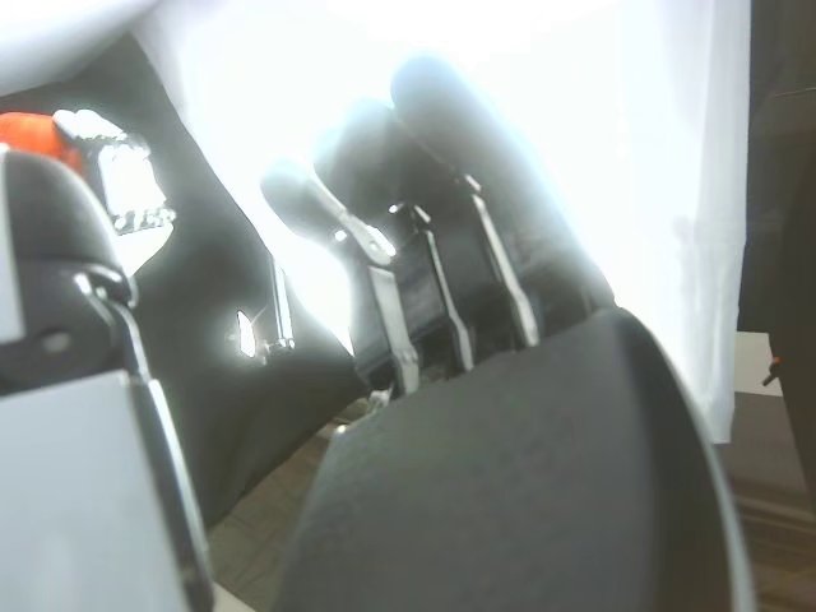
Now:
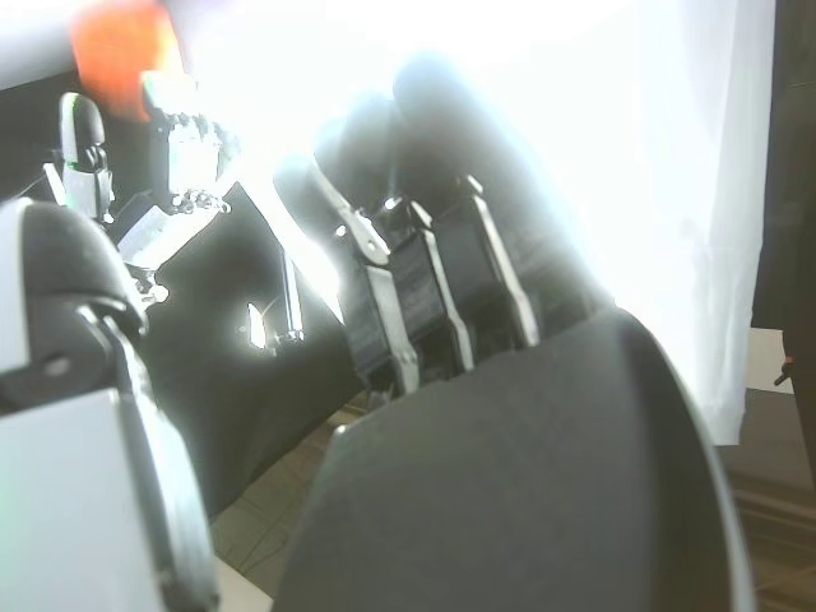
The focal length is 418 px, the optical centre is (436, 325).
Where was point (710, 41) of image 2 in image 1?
[689, 41]
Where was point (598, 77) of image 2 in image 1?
[581, 78]
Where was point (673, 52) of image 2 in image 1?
[653, 53]
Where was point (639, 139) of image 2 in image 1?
[623, 138]
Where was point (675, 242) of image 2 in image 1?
[661, 240]
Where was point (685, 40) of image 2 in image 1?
[664, 40]
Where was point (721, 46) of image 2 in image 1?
[699, 46]
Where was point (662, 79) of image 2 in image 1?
[643, 79]
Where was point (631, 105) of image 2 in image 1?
[614, 105]
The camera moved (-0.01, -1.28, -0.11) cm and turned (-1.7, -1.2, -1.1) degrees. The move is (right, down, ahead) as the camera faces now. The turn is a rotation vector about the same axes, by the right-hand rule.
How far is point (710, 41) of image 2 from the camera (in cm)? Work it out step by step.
In image 1: (689, 41)
Lens distortion: small
Corrected for the turn = (689, 41) rotated by (1.7, 1.2, 1.1) degrees = (712, 24)
Shift in y = 24 - 41 = -17 px
Pixels from centre = 24 - 325 = -301 px
Depth = (focal length · move down - pixels from centre · move ahead) / shift = (418 · (-1.28) - (-301) · (-0.11)) / (-17) = (-535.04 - 33.11) / (-17) = -568.15 / (-17) = 33.4 cm
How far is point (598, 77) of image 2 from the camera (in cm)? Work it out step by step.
In image 1: (581, 78)
Lens distortion: small
Corrected for the turn = (581, 78) rotated by (1.7, 1.2, 1.1) degrees = (599, 62)
Shift in y = 62 - 77 = -15 px
Pixels from centre = 62 - 325 = -263 px
Depth = (focal length · move down - pixels from centre · move ahead) / shift = (418 · (-1.28) - (-263) · (-0.11)) / (-15) = (-535.04 - 28.93) / (-15) = -563.97 / (-15) = 37.6 cm
